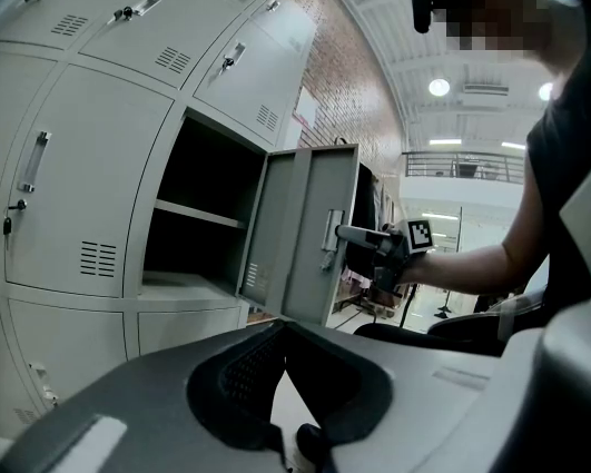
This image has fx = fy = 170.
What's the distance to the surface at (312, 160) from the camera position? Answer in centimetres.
35
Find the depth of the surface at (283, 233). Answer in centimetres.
36
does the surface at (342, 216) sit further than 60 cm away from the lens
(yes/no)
No
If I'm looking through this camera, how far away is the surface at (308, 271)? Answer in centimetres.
32
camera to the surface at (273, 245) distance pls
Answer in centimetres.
37
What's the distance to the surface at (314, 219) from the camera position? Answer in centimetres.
33
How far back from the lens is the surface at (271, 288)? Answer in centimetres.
35
